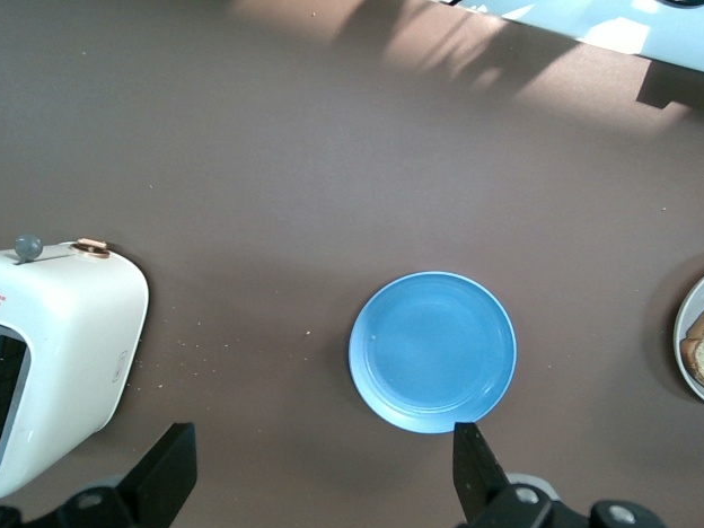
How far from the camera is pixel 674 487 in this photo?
1.849 ft

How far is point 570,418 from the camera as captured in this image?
55.4 centimetres

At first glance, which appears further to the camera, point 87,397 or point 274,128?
point 274,128

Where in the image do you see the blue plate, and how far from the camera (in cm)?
(432, 352), 53.9 cm

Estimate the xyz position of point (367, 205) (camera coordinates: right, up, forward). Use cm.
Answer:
(1.9, 7.0, 52.8)

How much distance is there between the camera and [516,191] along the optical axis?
52.7 cm

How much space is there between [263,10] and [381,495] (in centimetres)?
61.5

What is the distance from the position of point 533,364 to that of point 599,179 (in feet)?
0.79

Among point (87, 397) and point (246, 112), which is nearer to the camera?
point (87, 397)

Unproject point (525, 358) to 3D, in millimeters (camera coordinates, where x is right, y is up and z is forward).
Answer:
(218, -119, 547)

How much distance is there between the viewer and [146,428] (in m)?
0.55

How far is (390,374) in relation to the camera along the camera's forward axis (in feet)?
1.77

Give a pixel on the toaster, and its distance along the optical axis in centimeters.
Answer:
[77,349], 40.0 centimeters

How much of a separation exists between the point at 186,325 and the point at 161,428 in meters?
0.14

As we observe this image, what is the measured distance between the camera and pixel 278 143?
0.52 metres

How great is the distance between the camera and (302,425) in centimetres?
55.3

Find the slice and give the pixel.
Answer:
[700, 355]

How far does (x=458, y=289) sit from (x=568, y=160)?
0.670ft

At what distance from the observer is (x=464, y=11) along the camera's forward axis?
509 millimetres
